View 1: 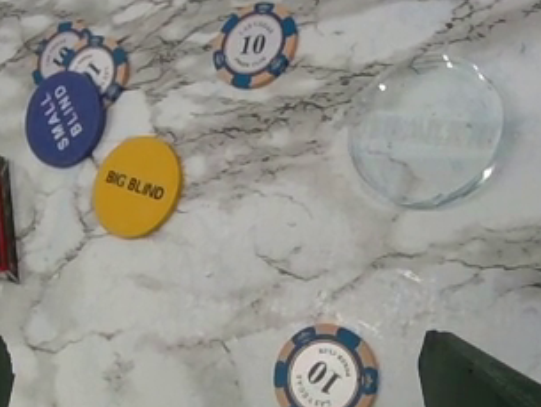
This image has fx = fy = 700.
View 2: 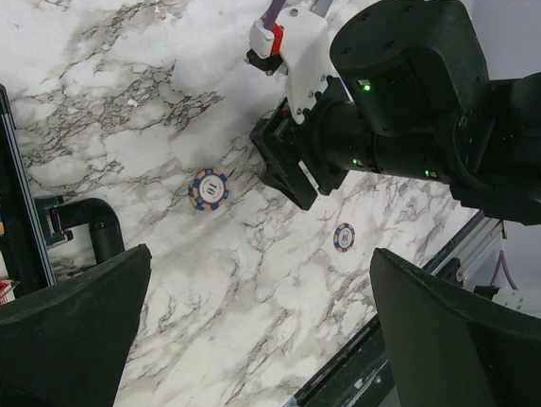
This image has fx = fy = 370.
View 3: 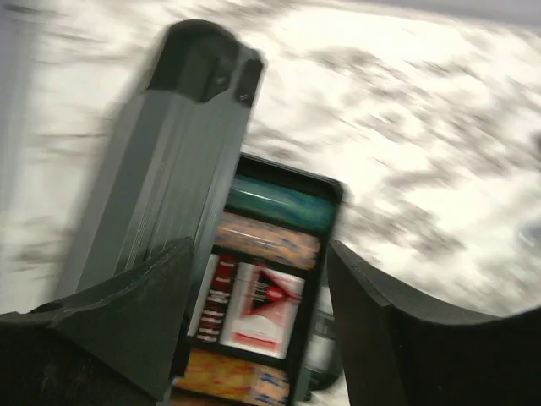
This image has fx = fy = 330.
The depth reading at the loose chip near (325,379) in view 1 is 25.4 cm.
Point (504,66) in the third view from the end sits 26.2 cm from the camera.
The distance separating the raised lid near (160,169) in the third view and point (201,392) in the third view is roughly 27.3 cm.
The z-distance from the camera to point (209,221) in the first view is 29.8 cm.
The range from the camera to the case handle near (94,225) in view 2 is 29.5 cm.
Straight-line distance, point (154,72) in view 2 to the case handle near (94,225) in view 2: 14.6 cm.
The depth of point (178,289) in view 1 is 29.5 cm.
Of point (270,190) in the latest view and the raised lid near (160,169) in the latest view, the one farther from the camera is point (270,190) in the latest view.
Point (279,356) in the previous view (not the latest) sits 45.5 cm from the camera.
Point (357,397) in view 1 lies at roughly 24.7 cm from the camera.
